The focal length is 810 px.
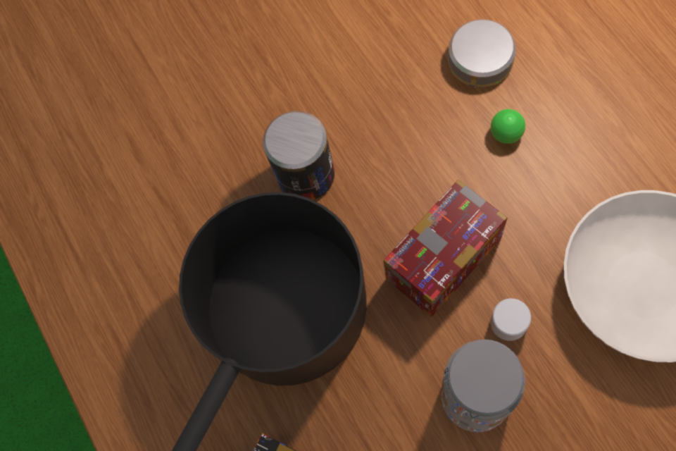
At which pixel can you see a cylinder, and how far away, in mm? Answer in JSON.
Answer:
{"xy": [510, 319], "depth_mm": 911}

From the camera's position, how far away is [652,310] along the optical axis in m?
0.928

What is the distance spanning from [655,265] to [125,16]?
0.777 metres

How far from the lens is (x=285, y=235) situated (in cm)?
100.1

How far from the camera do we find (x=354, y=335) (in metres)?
0.912

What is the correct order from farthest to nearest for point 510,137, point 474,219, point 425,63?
1. point 425,63
2. point 510,137
3. point 474,219

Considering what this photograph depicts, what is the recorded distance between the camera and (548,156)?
1008 mm

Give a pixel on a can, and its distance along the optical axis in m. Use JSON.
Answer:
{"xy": [299, 154], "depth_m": 0.919}

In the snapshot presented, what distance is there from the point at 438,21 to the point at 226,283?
45.1cm

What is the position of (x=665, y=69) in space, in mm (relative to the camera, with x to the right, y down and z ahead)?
(419, -199, 1033)

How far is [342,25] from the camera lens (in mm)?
1100

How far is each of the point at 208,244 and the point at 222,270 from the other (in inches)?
2.93

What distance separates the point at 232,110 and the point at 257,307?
27.3 cm

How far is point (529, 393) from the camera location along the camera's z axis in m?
0.913

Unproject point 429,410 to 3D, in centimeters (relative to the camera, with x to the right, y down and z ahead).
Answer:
(10.4, 21.0, 91.7)

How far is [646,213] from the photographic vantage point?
0.948 metres

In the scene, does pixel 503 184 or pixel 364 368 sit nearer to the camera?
pixel 364 368

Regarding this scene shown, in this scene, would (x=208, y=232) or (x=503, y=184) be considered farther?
(x=503, y=184)

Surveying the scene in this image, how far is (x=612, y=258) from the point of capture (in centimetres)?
95.2
